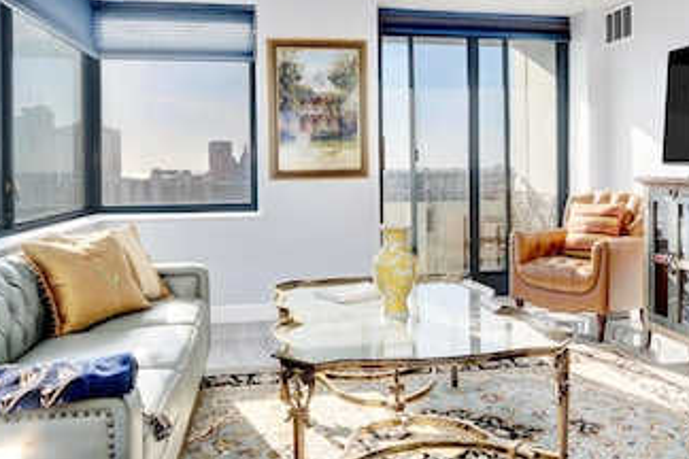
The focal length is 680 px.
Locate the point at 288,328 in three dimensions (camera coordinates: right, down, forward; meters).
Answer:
(-0.20, 0.37, 2.62)

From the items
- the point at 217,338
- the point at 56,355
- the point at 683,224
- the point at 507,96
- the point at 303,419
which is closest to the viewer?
the point at 303,419

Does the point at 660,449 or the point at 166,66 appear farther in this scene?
the point at 166,66

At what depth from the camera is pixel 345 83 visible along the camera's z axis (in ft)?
17.4

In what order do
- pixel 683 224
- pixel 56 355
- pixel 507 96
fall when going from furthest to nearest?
pixel 507 96 → pixel 683 224 → pixel 56 355

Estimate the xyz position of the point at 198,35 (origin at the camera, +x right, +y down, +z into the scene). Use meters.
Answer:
(-1.16, -1.58, 5.47)

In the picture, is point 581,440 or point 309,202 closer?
point 581,440

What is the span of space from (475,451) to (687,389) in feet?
4.71

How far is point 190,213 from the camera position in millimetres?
5537

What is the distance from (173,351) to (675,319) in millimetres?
2856

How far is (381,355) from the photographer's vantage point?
2218 millimetres

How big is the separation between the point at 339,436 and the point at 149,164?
335 cm

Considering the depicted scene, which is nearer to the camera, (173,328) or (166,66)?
(173,328)

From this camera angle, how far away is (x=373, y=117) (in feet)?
17.6

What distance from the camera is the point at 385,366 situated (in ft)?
7.11

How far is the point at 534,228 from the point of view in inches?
237

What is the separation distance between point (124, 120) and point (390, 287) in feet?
11.6

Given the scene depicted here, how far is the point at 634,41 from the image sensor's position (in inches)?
200

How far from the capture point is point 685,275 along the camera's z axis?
3806 mm

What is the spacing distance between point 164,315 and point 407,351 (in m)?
1.40

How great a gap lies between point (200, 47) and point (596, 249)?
3424mm

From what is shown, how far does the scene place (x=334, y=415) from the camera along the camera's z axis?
3212 millimetres

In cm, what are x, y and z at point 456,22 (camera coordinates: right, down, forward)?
(97, -179, 567)
